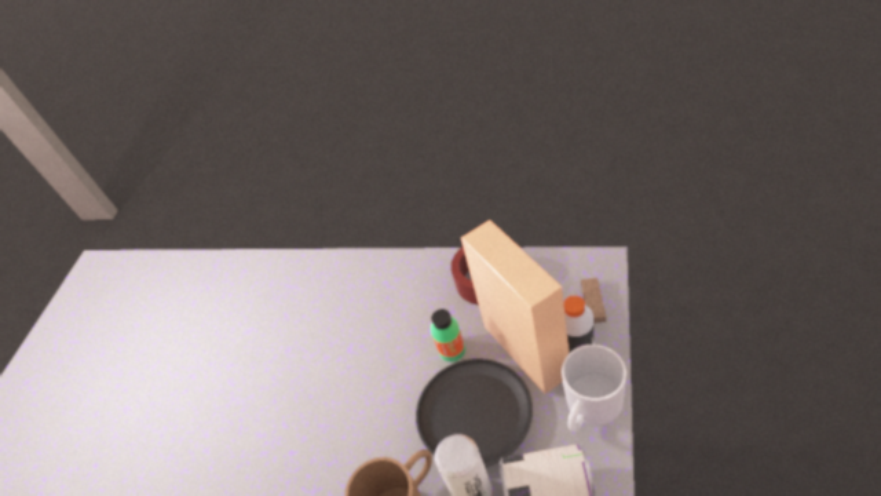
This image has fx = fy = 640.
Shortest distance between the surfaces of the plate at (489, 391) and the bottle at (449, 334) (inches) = 0.5
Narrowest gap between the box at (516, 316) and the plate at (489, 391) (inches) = 0.6
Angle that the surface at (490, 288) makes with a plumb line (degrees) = 0
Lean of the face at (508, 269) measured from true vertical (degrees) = 90
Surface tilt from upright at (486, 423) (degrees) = 90
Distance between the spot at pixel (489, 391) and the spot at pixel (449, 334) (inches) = 4.1
